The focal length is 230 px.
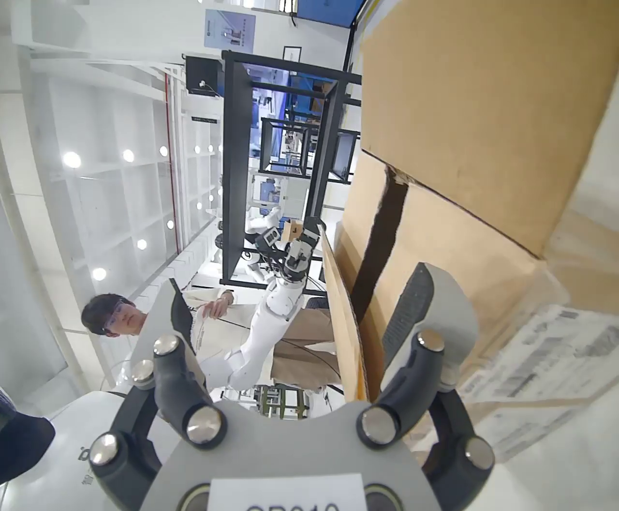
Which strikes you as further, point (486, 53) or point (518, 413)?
point (518, 413)

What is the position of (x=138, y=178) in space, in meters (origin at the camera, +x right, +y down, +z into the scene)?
(-3.194, -1.459, 4.385)

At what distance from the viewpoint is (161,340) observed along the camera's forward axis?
7.7cm

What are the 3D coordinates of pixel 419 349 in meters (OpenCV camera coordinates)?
(0.035, 0.029, 0.071)

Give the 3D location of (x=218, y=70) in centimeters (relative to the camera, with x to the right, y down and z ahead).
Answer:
(-114.1, -246.8, 298.9)

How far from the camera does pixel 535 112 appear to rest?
0.077m

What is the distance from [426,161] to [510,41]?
0.070 meters

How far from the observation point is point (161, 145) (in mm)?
4768

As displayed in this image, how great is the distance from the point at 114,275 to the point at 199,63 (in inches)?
147.89

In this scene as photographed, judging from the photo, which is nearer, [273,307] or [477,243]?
[477,243]

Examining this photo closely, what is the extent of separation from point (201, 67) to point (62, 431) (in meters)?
3.879

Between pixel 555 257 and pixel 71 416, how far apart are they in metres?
0.654

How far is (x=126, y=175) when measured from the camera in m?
4.131

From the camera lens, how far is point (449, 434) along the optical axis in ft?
0.219

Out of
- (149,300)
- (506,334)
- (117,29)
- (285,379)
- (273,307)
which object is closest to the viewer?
(506,334)

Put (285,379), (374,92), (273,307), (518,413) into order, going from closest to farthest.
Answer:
1. (518,413)
2. (374,92)
3. (273,307)
4. (285,379)

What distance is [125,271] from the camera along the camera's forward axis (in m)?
4.390

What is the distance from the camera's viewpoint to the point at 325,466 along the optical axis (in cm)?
4.9

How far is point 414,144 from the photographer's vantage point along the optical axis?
0.160 metres

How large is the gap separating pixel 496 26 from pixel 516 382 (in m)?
0.179

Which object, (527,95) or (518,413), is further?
(518,413)

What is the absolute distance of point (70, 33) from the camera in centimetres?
257.7

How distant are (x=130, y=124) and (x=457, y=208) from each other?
5.568 m
